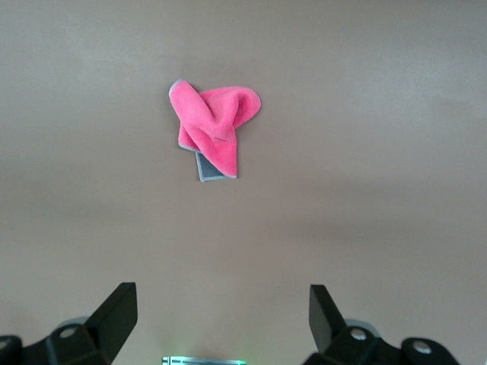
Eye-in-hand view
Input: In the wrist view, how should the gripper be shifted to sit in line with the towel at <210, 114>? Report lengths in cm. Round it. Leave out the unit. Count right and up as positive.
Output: -4, 14
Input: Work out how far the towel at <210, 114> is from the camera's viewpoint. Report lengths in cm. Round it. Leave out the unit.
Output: 49
